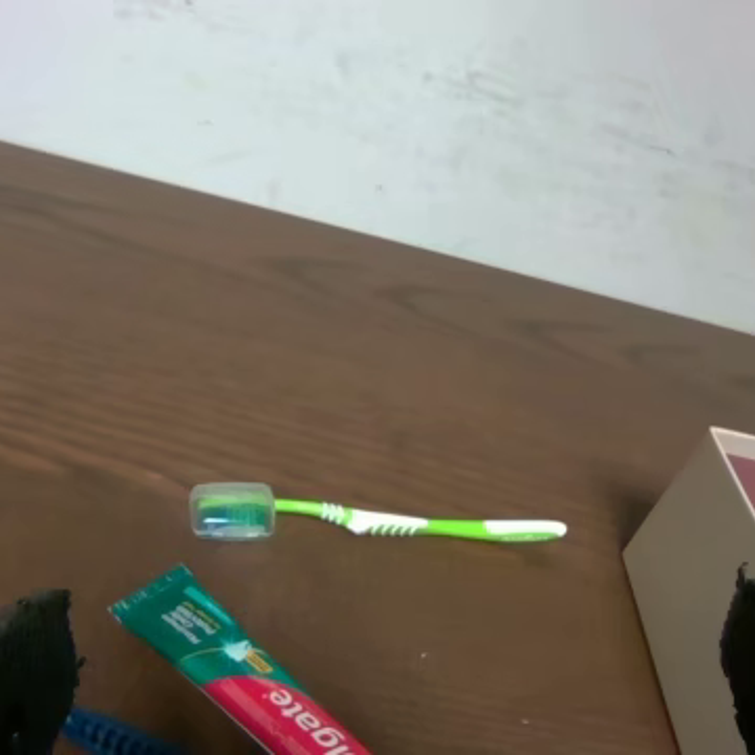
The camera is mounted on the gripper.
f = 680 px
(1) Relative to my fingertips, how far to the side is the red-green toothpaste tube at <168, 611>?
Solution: Left by 8.3 centimeters
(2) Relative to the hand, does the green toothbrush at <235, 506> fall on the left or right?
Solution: Left
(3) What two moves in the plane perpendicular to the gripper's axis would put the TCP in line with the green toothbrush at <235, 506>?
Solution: Left by 6.8 centimeters; down by 11.4 centimeters
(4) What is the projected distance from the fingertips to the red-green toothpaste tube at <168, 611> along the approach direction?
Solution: 12.2 centimeters
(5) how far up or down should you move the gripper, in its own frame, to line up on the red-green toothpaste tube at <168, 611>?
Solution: Down by 12.0 centimeters
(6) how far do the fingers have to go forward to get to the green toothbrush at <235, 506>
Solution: 18.0 centimeters
